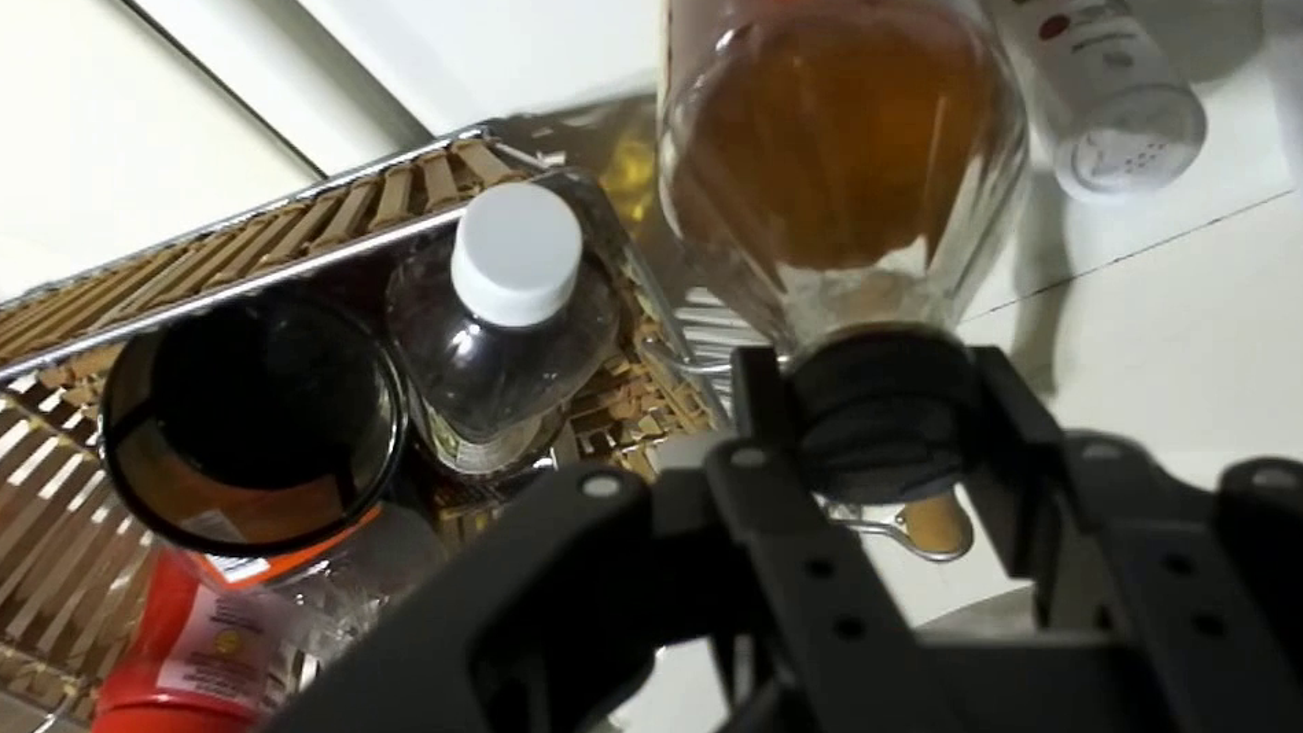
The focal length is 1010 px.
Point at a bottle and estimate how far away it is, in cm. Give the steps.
Position in the image: (840, 99)
Opposite edges: (663, 73), (1009, 73)
Apparent span = 1009 − 663 = 346 px
Physical span ≈ 6.1 cm
Distance from the camera = focal length × physical span ÷ apparent span = 1010 × 6.1 ÷ 346 = 17.8 cm
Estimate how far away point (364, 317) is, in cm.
32.0
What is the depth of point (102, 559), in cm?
46.5
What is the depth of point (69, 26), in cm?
31.4
